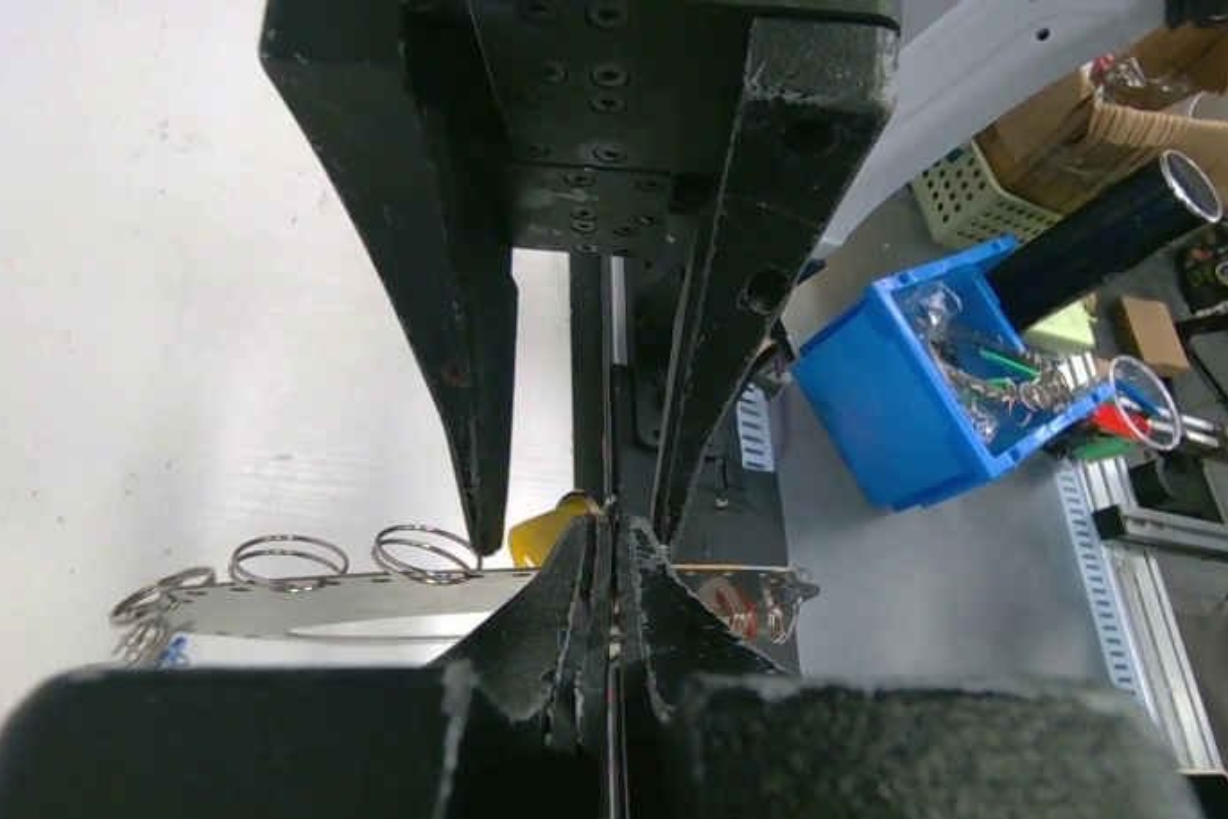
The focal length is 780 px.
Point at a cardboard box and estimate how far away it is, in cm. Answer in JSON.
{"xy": [1137, 314], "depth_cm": 287.6}
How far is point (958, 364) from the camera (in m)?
0.68
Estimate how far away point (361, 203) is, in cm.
13.4
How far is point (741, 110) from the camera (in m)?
0.11
